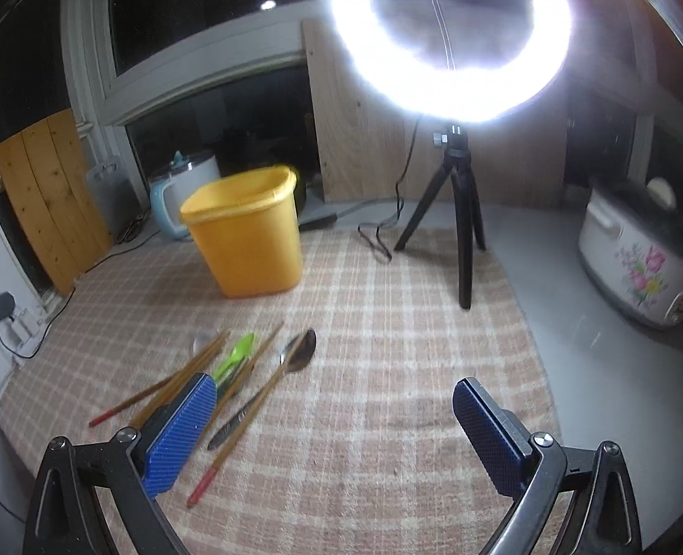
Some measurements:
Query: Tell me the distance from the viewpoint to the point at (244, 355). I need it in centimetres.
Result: It's about 29.6 centimetres away.
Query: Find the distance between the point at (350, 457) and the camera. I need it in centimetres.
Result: Somewhere near 20.5 centimetres.
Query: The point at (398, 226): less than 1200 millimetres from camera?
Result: yes
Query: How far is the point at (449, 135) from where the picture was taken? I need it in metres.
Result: 0.278 metres.
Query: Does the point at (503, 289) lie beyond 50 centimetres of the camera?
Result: no
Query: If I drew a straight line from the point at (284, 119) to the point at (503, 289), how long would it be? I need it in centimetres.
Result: About 59.9 centimetres, straight-line.
